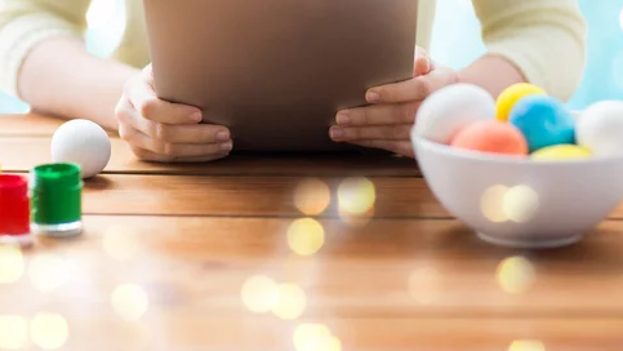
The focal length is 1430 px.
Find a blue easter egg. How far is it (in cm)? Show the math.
Location: (543, 121)
Opposite edges: (512, 107), (573, 137)
Size in the image = sqrt((573 - 512)^2 + (137 - 107)^2) = 68 px
Real size ≈ 4.5 cm
Distance from the camera = focal length * real size / size in the image = 1430 * 4.5 / 68 = 94.6 cm
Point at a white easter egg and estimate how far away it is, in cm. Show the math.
Location: (453, 111)
Opposite edges: (413, 129), (490, 94)
Size in the image = sqrt((490 - 413)^2 + (129 - 94)^2) = 85 px
Real size ≈ 5.7 cm
Distance from the camera = focal length * real size / size in the image = 1430 * 5.7 / 85 = 95.9 cm
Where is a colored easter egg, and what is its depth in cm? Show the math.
Location: (492, 138)
Opposite edges: (455, 134), (525, 141)
Size in the image = sqrt((525 - 455)^2 + (141 - 134)^2) = 70 px
Real size ≈ 4.5 cm
Distance from the camera = focal length * real size / size in the image = 1430 * 4.5 / 70 = 91.9 cm
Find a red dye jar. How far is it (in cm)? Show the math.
Location: (5, 210)
Opposite edges: (5, 174), (7, 243)
Size in the image = sqrt((7 - 5)^2 + (243 - 174)^2) = 69 px
Real size ≈ 4.6 cm
Distance from the camera = focal length * real size / size in the image = 1430 * 4.6 / 69 = 95.3 cm
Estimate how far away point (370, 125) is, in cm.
117.9
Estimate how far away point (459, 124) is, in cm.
95.7
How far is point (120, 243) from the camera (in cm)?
95.7
